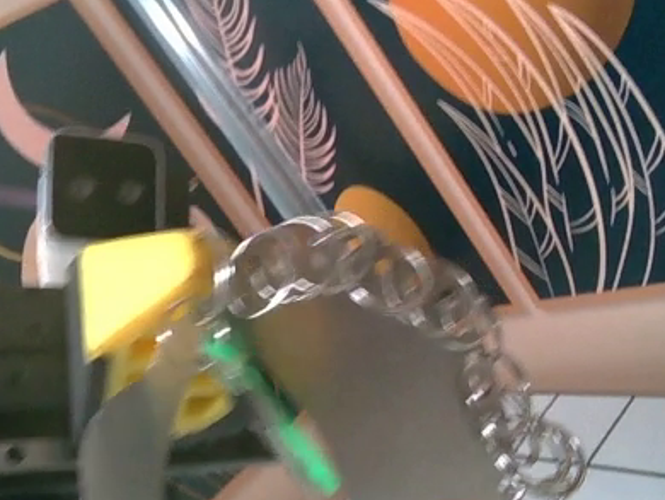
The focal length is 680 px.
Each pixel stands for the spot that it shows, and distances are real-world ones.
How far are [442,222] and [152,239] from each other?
2.066 feet

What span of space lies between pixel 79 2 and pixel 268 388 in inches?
31.79

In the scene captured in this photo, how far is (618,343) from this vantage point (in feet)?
2.307

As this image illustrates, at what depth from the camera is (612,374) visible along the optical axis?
2.392 feet

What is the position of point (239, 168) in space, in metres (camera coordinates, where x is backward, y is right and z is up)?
(-0.920, -0.127, 0.110)

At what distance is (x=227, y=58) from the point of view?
882 mm

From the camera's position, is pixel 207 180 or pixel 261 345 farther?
pixel 207 180

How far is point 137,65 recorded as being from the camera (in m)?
0.870

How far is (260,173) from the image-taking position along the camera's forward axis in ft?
3.028

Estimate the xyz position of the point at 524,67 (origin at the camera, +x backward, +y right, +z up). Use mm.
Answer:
(-592, 163, 155)

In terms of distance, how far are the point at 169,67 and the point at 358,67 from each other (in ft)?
0.970

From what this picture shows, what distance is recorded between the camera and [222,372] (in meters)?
0.182

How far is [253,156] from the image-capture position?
3.013 ft

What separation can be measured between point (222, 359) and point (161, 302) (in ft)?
0.076

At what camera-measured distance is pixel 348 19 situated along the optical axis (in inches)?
27.51

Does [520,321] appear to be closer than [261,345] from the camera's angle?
No

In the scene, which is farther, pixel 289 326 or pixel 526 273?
pixel 526 273

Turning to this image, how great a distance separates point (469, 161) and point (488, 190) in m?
0.036

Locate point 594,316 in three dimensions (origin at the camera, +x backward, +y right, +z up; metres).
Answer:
(-0.706, 0.271, -0.070)

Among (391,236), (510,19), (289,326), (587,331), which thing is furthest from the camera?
(391,236)

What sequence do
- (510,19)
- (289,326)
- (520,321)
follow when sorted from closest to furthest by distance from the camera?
1. (289,326)
2. (510,19)
3. (520,321)

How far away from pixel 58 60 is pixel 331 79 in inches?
13.33

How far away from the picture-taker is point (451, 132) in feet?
2.273
